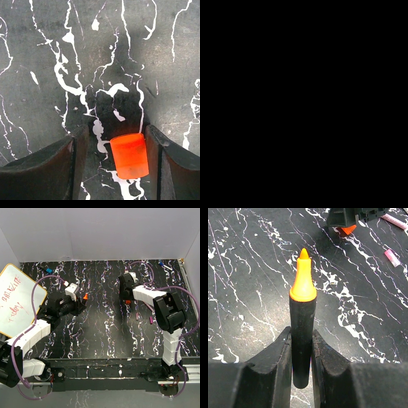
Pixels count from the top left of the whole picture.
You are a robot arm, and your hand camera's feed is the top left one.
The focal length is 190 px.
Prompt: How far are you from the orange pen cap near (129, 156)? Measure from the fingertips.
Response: 2.3 centimeters

